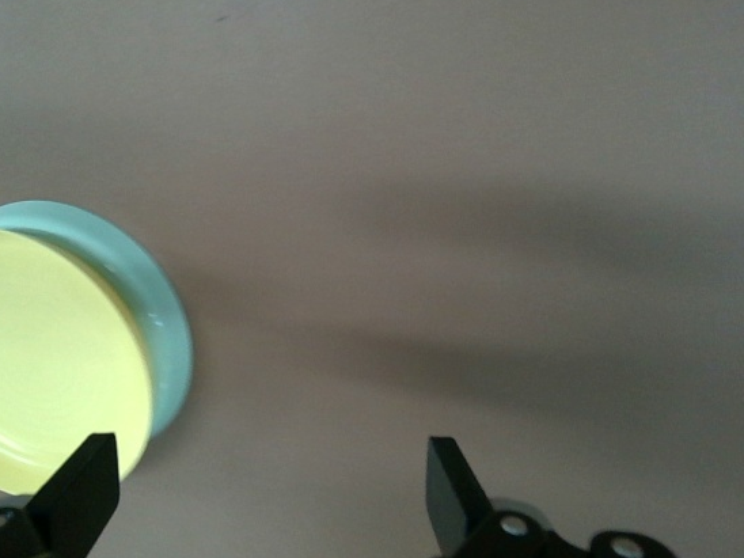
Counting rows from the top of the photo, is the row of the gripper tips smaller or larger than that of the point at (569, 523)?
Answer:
The row number is smaller for the gripper tips.
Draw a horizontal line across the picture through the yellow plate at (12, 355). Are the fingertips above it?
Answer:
No.
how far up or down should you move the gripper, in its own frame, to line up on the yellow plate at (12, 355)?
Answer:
Move 0.8 inches down.
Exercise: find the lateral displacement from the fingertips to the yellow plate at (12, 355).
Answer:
Roughly 7.1 inches left.
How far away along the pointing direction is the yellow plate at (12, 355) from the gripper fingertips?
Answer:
Something like 6.7 inches.
